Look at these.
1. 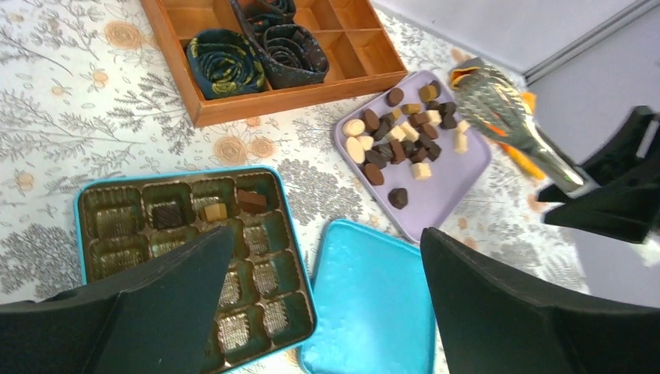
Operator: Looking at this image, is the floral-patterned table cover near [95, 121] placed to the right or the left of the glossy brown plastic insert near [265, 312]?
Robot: Left.
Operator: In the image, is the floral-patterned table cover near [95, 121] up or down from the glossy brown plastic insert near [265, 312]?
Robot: Up.
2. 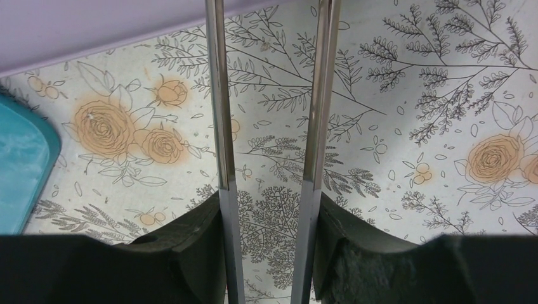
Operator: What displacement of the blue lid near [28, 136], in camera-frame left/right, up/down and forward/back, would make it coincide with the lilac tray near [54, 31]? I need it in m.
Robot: Right 0.039 m / up 0.060 m / back 0.027 m.
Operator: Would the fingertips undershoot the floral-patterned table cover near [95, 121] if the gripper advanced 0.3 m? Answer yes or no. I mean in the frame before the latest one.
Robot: No.
